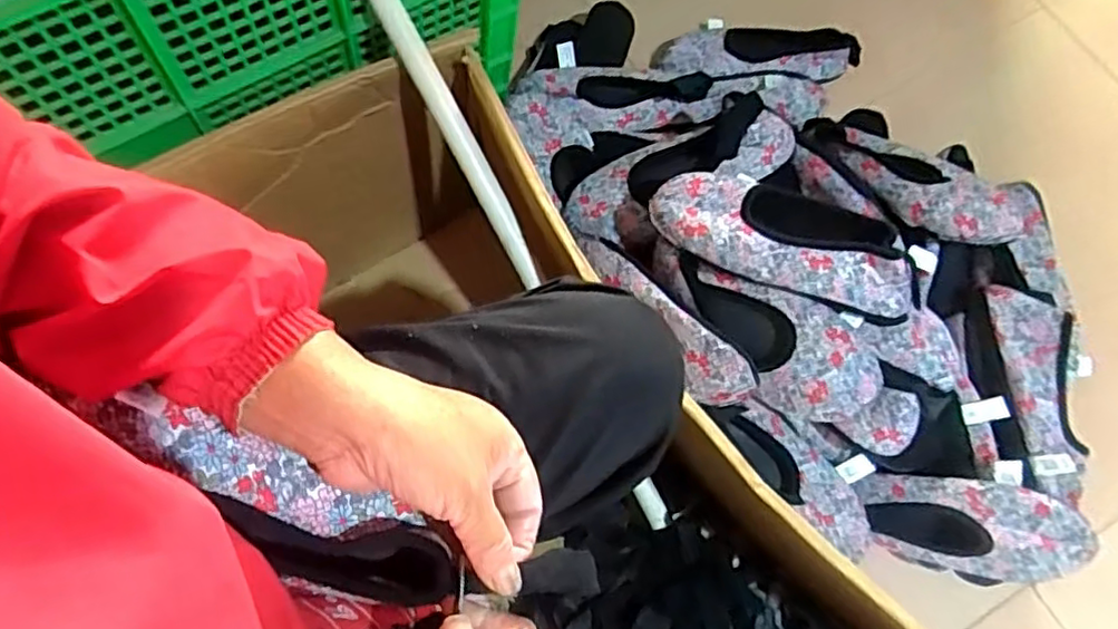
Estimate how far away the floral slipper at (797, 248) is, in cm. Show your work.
Edge pixels: (649, 201), (913, 287)
Real span across the view: about 27.3 cm
Apparent span = sqrt((913 - 649)^2 + (287 - 201)^2) = 278 px
Focal length: about 700 px
Depth = focal length * real span / apparent span = 700 * 27.3 / 278 = 68.7 cm
